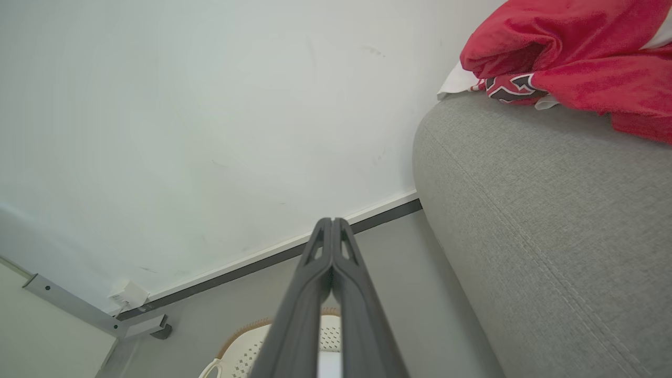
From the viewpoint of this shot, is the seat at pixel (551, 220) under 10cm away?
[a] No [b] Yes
a
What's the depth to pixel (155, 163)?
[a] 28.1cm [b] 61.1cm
b
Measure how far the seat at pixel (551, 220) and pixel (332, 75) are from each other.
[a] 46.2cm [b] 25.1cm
a
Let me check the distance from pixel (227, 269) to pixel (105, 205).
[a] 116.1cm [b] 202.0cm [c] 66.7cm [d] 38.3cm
d
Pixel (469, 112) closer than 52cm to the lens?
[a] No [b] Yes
b
